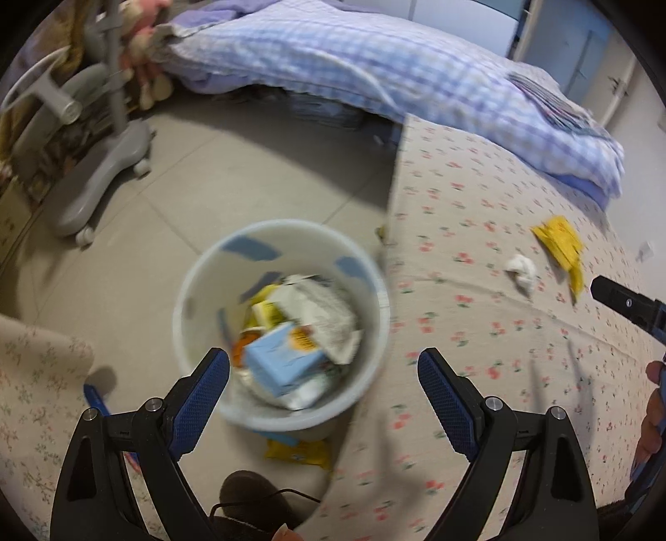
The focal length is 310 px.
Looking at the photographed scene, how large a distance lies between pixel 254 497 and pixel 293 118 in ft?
3.647

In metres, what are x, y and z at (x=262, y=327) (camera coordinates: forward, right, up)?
(0.259, -0.066, -0.048)

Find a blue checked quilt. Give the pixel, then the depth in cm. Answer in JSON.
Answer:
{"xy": [375, 63], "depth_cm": 38.9}

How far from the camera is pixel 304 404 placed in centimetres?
22.3

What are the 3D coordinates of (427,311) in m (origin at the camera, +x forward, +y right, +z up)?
(0.201, 0.083, -0.024)

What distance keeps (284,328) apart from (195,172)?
0.700 metres

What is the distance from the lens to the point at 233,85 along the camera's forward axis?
2.185 ft

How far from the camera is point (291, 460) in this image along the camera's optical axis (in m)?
0.377

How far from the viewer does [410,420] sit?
162 millimetres

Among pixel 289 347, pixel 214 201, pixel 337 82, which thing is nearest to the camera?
pixel 289 347

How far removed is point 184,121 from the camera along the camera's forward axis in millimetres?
828

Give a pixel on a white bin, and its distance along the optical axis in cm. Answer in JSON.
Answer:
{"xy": [196, 300], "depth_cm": 22.2}

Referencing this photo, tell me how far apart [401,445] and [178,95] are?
1564 mm

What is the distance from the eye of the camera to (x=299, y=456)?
1.240 ft

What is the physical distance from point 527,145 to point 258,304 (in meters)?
0.493

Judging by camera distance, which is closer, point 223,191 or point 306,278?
point 306,278

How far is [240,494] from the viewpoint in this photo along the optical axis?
30.5 centimetres

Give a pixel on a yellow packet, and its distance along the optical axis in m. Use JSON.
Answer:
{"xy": [298, 454], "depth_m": 0.379}

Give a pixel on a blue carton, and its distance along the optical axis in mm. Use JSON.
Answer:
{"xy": [279, 358], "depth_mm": 206}

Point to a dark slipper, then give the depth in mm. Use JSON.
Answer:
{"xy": [250, 495], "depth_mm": 305}

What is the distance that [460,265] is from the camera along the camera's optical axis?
219mm

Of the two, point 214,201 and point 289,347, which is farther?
point 214,201
